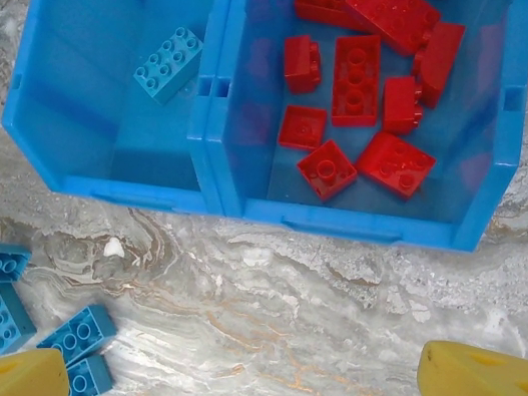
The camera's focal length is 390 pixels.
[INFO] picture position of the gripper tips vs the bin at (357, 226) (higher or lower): lower
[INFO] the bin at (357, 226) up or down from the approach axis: down
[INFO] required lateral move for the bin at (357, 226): right
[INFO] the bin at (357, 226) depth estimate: 241 mm
